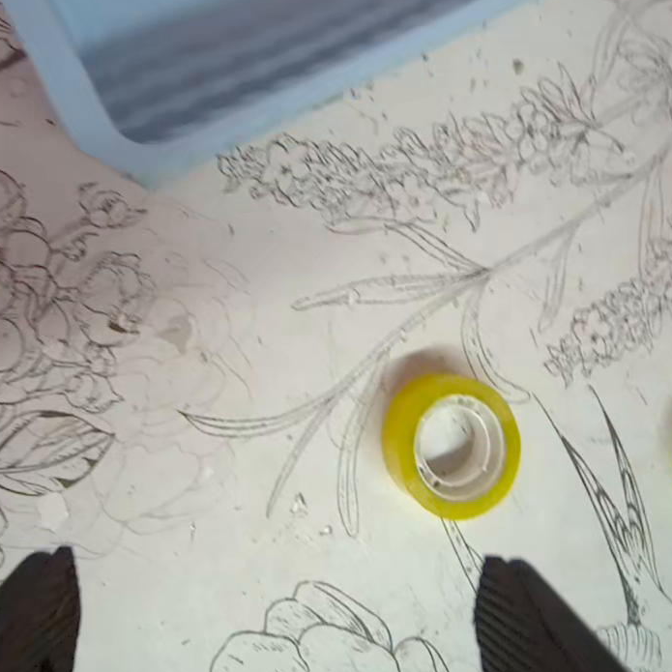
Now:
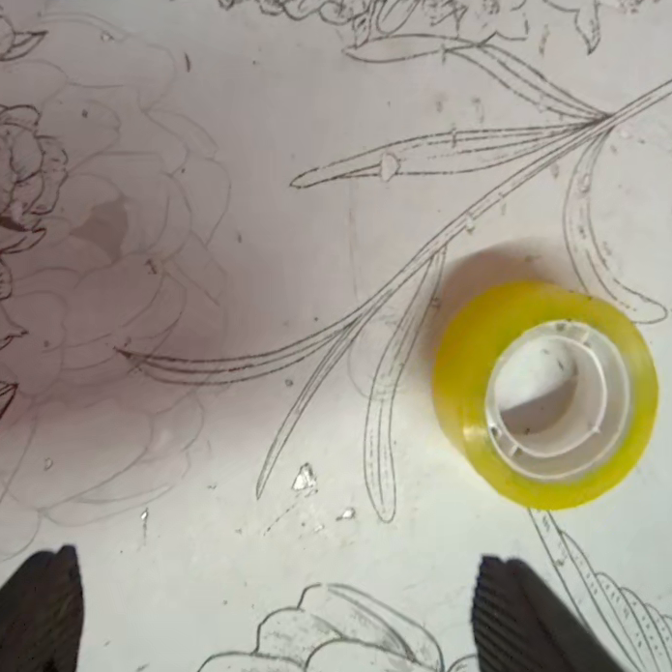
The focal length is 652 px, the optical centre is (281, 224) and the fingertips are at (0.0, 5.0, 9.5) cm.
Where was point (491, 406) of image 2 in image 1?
[418, 453]
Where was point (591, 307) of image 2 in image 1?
[479, 388]
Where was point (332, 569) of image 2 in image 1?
[315, 570]
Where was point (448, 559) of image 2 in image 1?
[393, 565]
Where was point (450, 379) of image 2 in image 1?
[392, 437]
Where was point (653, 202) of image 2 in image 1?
[517, 324]
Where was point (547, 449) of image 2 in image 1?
[454, 481]
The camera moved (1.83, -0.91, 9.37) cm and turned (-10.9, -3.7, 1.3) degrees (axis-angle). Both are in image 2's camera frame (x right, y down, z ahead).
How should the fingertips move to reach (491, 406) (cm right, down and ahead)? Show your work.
In image 1: (418, 453)
Lens distortion: small, but non-square pixels can throw off triangulation
Depth ≈ 15.1 cm
Right of the camera ≈ 4.9 cm
Down from the camera ≈ 4.0 cm
From the fingertips = (right, down, depth) − fingertips = (4.9, 4.0, 15.1) − (0.0, 5.0, 9.5) = (4.9, -1.0, 5.6) cm
Between the fingers? no
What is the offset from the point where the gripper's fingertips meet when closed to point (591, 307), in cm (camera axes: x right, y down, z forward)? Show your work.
In image 1: (479, 388)
Lens distortion: small
With the camera's turn undone = (479, 388) rotated by (10.9, 3.7, -1.3) degrees = (522, 258)
Parallax in x = 522 − 591 = -69 px
Pixels from centre = 522 − 281 = 241 px
Depth = (focal length × move right − pixels from centre × move ahead) / parallax = (652 × 1.83 − 241 × 9.37) / (-69) = (1193.16 − 2258.17) / (-69) = -1065.01 / (-69) = 15.4 cm
Right of the camera = (x − centre x) × depth / focal length = (591 − 281) × 15.4 / 652 = 7.3 cm
Down from the camera = (y − centre y) × depth / focal length = (307 − 224) × 15.4 / 652 = 2.0 cm
From the fingertips = (right, down, depth) − fingertips = (7.3, 2.0, 15.4) − (0.0, 5.0, 9.5) = (7.3, -3.0, 5.9) cm
Between the fingers? no
